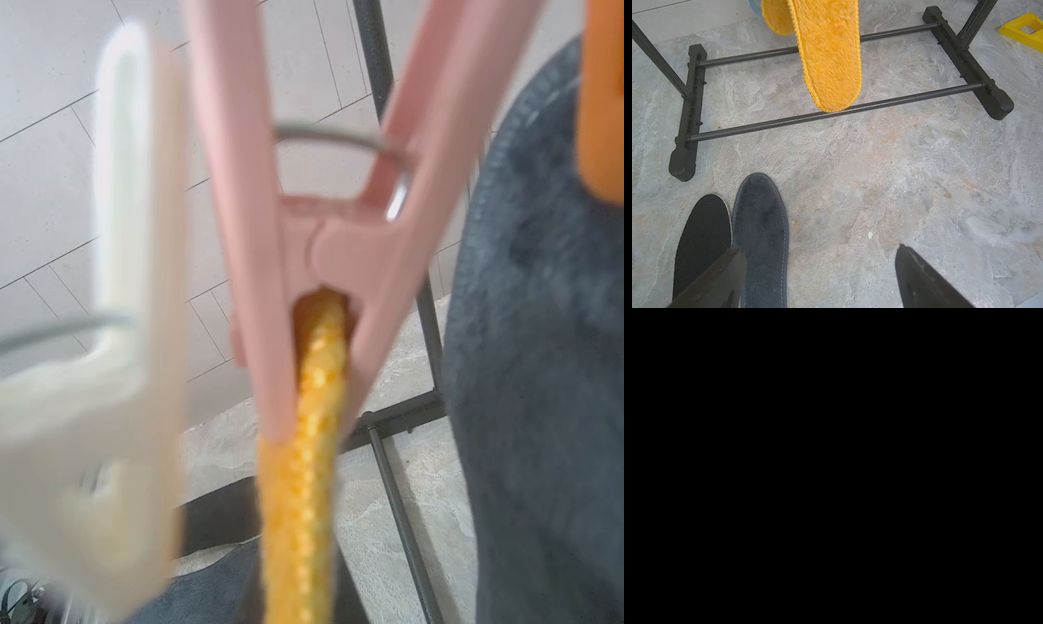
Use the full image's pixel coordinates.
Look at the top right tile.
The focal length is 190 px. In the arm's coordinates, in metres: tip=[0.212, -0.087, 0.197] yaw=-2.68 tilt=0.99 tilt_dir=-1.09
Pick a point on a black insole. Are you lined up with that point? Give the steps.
Black insole: pixel (702, 237)
Spot straight below the gripper: (825, 258)
Error right in the picture ≈ -0.172 m
Error up in the picture ≈ 0.025 m
Picture right, in the arm's axes = (cos(yaw), sin(yaw)) = (cos(-2.68), sin(-2.68)) = (-0.895, -0.445)
Picture up, in the arm's axes = (-sin(yaw), cos(yaw)) = (0.445, -0.895)
Move = error right * picture right + error up * picture up = -0.172 * (-0.895, -0.445) + 0.025 * (0.445, -0.895) = (0.165, 0.054) m
New position = tip + move = (0.212, -0.087) + (0.165, 0.054) = (0.377, -0.033) m
Distance to move = sqrt(0.165^2 + 0.054^2) = 0.174 m
Lined up (within 0.02 m)? 0.174 >= 0.02, so no
